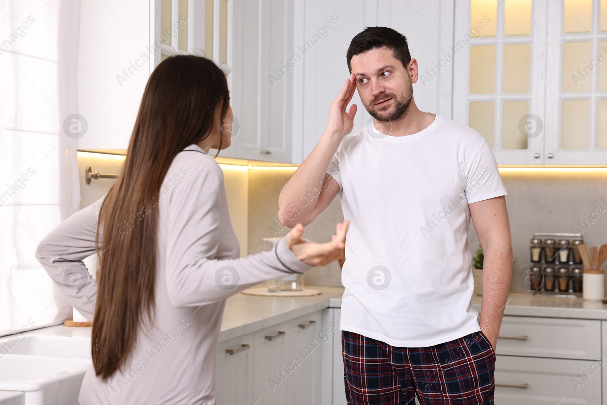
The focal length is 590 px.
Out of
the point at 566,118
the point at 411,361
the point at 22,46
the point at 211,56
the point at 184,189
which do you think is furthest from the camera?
the point at 566,118

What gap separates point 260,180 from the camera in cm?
325

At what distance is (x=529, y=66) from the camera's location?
8.69 ft

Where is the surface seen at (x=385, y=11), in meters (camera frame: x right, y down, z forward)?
(0.38, -0.90, 2.75)

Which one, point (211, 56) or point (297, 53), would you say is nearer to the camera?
point (211, 56)

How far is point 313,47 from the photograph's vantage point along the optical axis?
2.85 metres

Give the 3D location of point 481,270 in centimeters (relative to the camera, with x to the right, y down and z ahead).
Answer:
(82, 31, 271)

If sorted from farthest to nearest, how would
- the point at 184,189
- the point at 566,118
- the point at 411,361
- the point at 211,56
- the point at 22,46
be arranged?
the point at 566,118
the point at 211,56
the point at 22,46
the point at 411,361
the point at 184,189

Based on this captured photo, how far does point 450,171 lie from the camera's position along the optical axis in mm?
1435

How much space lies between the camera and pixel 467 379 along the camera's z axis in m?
1.37

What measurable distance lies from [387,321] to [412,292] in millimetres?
91

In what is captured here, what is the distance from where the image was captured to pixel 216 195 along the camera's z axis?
2.90 feet

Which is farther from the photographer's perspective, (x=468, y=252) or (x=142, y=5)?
(x=142, y=5)

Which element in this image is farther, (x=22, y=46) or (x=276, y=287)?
(x=276, y=287)

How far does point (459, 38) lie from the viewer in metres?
2.69

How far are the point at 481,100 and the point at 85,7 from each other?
1.71m

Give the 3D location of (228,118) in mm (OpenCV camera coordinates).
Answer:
(-136, -151, 1062)

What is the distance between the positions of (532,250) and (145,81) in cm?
199

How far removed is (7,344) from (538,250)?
2.31 meters

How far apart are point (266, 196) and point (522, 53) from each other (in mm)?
1474

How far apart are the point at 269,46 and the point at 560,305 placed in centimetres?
169

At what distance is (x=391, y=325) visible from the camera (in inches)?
54.9

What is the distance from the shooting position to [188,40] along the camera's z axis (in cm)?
200
